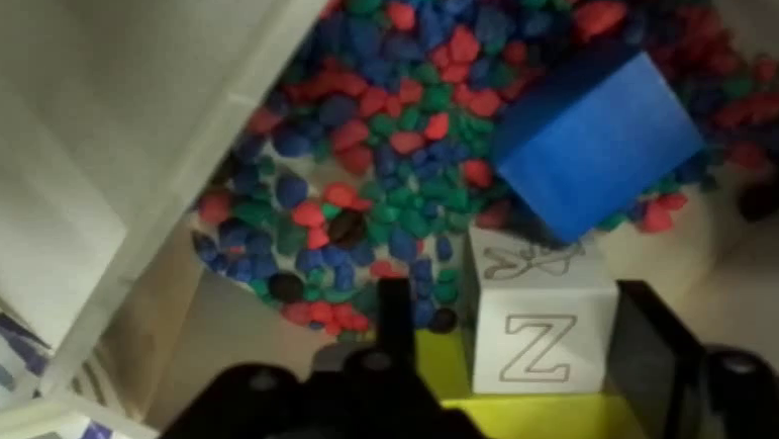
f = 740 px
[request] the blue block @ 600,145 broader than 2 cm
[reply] Yes
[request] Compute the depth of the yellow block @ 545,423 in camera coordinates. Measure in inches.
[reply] About 6.7 in from the camera.
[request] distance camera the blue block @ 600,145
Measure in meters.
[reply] The depth is 0.152 m.
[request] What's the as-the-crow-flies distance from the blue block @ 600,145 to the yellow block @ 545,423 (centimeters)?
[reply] Just about 6.5 cm.
